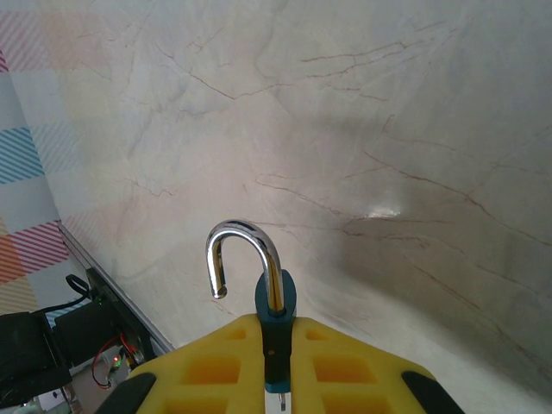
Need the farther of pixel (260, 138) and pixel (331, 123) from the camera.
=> pixel (260, 138)
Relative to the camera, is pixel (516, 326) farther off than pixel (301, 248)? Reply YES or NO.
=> NO
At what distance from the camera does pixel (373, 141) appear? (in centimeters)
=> approximately 8.8 cm
